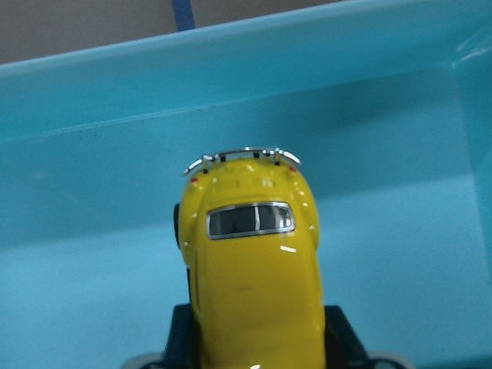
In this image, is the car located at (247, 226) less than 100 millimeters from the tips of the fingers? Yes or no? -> Yes.
